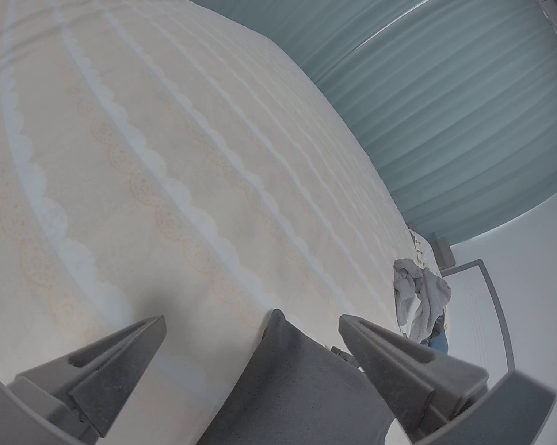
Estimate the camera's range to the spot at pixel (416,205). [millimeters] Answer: About 1375 mm.
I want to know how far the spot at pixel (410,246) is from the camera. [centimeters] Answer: About 93.8 cm.
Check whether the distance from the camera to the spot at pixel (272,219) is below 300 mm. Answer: Yes.
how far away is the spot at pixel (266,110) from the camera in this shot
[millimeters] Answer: About 285 mm.
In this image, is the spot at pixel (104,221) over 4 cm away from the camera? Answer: Yes.
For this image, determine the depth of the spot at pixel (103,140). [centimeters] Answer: About 9.2 cm.
